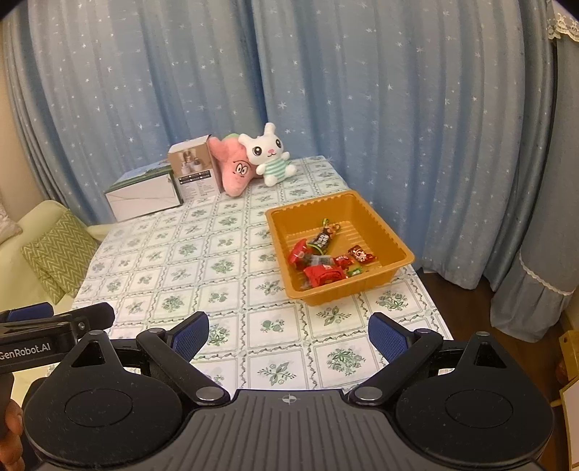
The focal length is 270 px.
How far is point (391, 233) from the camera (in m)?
0.47
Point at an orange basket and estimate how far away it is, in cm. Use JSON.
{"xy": [296, 221], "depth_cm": 60.8}
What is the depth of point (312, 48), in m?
0.76
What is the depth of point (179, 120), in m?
1.01
